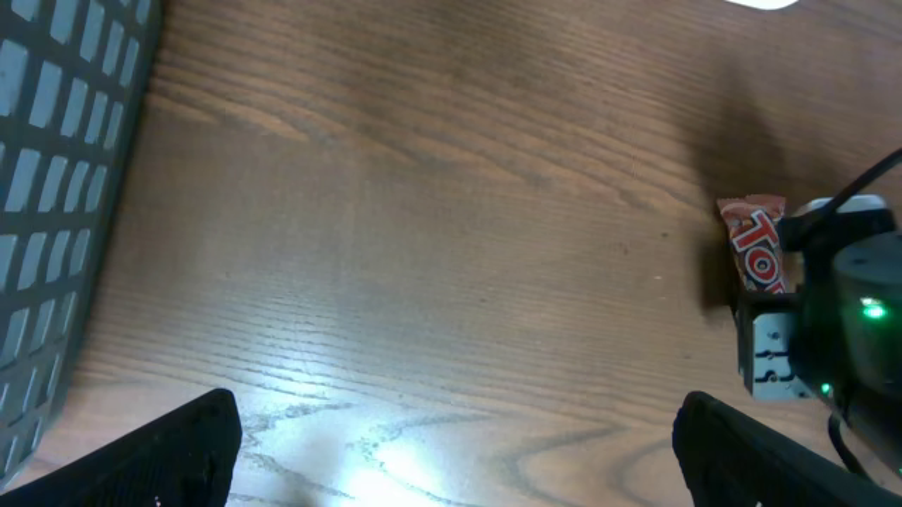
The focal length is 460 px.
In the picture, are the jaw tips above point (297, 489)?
yes

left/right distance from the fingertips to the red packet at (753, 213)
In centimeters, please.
24.7 right

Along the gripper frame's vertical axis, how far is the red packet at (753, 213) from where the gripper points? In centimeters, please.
6.2 down

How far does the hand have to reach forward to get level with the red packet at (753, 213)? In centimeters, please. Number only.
28.0

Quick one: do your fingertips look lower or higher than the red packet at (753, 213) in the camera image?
lower

